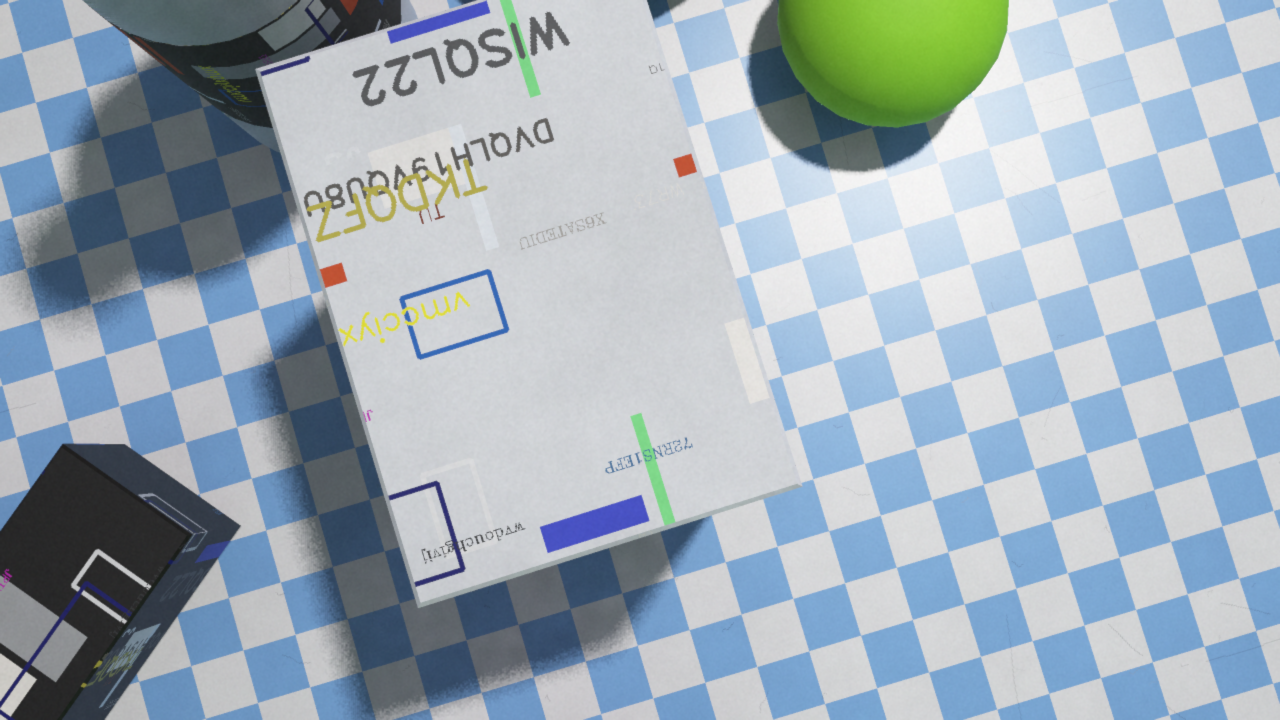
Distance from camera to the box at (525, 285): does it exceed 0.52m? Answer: No.
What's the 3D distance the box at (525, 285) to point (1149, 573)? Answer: 0.235m.
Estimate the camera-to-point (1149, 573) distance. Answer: 0.399m.
